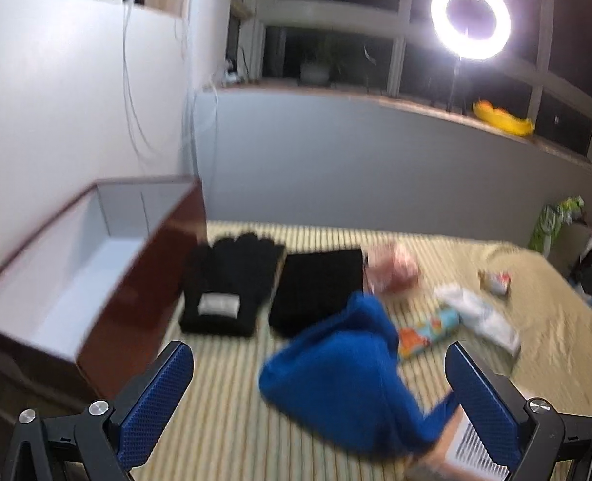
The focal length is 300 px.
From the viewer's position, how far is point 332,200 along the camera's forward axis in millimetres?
772

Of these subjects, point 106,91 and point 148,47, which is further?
point 148,47

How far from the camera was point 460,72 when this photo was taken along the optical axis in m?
0.673

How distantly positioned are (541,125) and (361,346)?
6.036ft

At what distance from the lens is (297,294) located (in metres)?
0.298

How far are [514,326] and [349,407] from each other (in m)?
0.259

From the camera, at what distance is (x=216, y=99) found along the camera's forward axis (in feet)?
2.151

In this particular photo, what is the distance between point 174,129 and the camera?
1.999 feet

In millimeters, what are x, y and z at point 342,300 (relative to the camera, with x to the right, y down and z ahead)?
(44, 57, 276)

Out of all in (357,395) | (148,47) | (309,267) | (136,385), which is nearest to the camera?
(136,385)

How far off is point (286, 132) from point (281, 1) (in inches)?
35.06

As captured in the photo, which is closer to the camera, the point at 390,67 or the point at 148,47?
the point at 148,47

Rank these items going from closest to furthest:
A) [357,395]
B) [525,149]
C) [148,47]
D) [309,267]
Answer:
[357,395]
[309,267]
[148,47]
[525,149]

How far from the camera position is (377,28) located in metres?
1.072

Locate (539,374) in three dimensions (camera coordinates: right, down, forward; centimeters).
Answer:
(26.2, 14.4, 21.9)

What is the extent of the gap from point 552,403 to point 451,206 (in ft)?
2.140

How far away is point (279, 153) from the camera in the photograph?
718 mm

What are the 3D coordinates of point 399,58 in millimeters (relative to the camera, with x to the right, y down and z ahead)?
(457, -855, 1138)

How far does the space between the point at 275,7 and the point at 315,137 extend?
895mm

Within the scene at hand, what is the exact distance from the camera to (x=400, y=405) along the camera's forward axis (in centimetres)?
15.3

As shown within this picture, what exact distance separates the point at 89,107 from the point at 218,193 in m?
0.475

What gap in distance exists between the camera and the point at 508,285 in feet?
1.163
